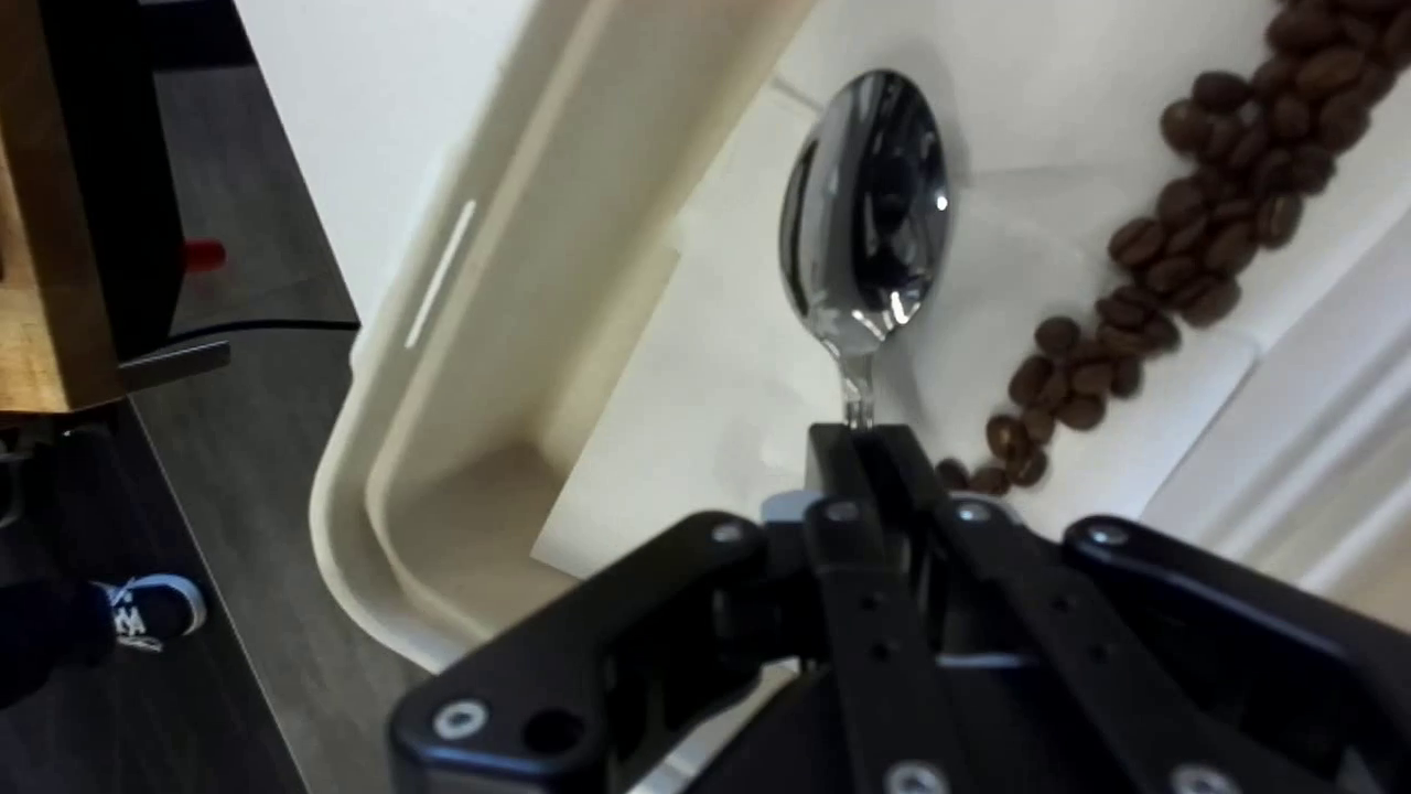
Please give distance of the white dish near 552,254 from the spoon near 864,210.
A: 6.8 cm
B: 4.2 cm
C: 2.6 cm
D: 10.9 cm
A
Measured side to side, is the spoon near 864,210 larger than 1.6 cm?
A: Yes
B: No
A
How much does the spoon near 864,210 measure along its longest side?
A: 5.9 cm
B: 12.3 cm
A
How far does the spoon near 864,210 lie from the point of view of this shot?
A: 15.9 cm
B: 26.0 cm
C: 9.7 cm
A
